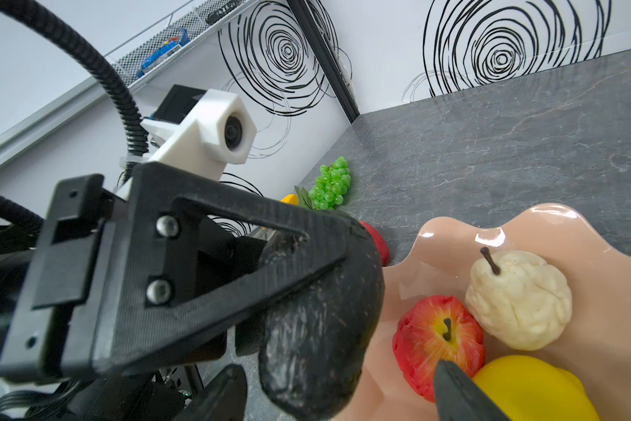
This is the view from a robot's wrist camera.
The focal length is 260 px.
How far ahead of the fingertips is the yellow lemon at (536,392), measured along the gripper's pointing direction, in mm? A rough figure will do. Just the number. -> 29
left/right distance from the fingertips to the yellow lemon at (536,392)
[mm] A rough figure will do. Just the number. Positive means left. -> -115
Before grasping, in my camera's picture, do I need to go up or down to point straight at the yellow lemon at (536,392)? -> down
